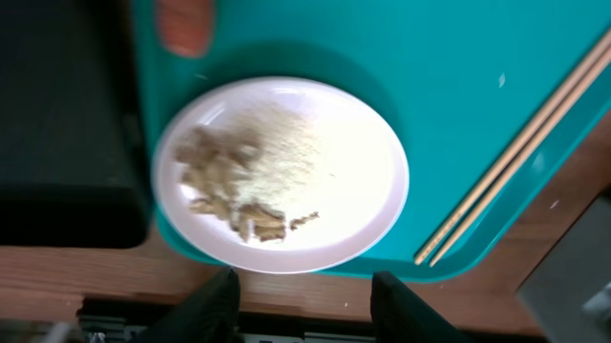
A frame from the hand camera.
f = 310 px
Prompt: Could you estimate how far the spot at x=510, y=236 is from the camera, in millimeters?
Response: 306 millimeters

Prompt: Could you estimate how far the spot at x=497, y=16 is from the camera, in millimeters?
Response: 182 millimeters

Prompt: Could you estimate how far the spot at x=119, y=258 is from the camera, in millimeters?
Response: 304 millimeters

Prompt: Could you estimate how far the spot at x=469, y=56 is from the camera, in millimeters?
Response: 196 millimeters

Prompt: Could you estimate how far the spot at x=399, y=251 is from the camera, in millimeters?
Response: 309 millimeters

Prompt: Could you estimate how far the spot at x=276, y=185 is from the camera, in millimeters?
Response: 231 millimeters

